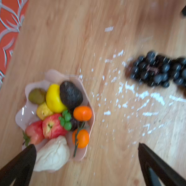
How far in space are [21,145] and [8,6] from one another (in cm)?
52.0

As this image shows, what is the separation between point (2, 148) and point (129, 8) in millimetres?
663

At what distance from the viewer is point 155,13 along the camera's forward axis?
315 mm

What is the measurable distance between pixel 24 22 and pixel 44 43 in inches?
6.52

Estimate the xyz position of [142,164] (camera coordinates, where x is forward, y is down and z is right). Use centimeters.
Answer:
(9.5, 5.8, 4.2)

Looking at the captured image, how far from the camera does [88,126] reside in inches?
10.93

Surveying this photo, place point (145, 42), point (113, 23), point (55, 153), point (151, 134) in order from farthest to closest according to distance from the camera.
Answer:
point (113, 23)
point (145, 42)
point (151, 134)
point (55, 153)

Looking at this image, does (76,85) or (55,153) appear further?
(76,85)

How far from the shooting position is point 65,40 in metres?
0.381

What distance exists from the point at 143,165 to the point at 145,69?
0.229m

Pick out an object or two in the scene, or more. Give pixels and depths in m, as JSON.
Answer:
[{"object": "fruit bowl", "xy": [51, 74], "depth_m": 0.311}, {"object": "strawberry", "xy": [34, 132], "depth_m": 0.282}]

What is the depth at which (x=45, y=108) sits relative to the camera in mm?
305

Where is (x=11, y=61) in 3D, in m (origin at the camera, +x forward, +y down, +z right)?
(0.436, -0.132, -0.366)

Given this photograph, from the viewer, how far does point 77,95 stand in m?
0.259

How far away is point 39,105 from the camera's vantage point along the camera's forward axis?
0.319 m

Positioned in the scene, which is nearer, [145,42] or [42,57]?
[145,42]

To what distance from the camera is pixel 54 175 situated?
33.2cm

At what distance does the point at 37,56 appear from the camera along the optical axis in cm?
40.3
